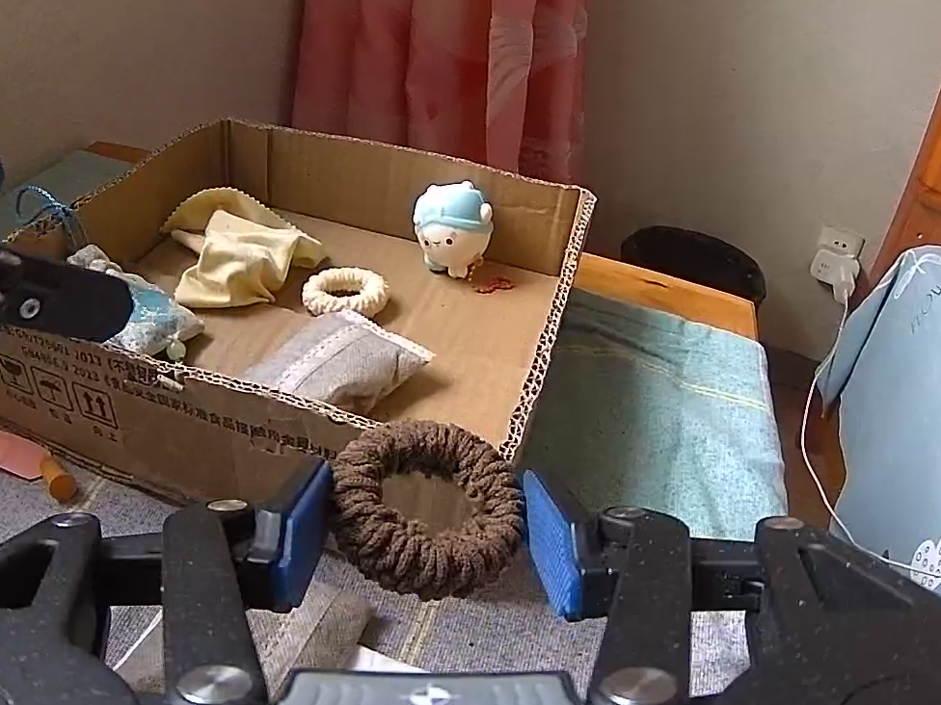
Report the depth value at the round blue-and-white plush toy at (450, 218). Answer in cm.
40.9 cm
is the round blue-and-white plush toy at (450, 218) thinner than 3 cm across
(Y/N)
N
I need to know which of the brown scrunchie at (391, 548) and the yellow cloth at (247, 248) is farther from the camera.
The yellow cloth
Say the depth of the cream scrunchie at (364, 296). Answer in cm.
38.5 cm
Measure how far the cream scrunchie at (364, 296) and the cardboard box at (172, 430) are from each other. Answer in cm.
14.9 cm
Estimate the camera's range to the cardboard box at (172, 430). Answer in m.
0.261 m
